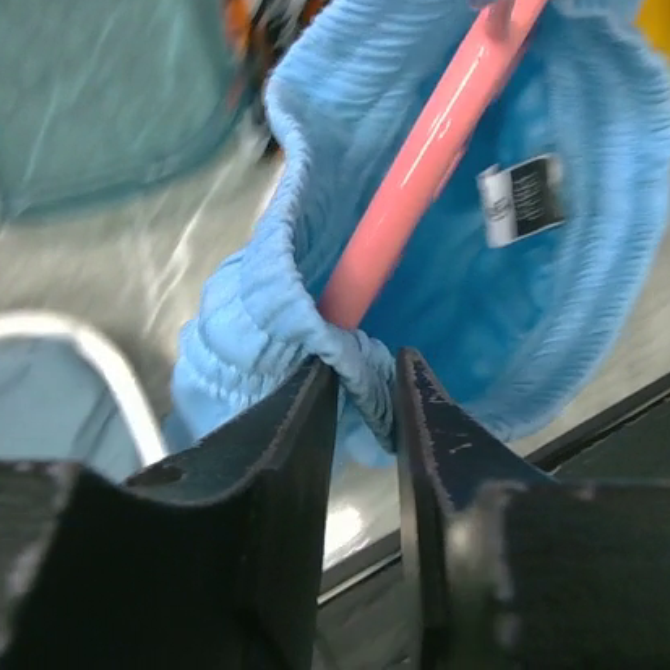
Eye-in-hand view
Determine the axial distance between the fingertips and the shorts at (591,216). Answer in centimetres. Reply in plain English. About 9.2cm along the axis.
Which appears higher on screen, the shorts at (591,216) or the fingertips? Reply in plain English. The shorts at (591,216) is higher in the frame.
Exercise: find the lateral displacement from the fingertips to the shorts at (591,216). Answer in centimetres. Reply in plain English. About 8.0cm to the right, I think.
